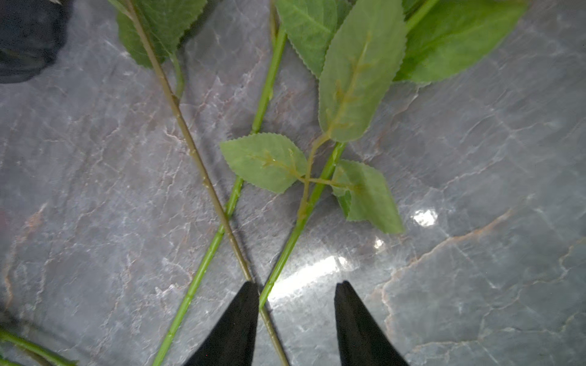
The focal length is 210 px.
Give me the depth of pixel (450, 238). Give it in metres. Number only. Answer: 0.114
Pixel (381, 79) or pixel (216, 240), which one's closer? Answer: pixel (381, 79)
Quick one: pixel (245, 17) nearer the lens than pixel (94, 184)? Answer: Yes
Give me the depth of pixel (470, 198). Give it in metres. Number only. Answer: 0.110
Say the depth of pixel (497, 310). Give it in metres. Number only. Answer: 0.115
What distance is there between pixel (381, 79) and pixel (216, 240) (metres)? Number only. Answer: 0.127
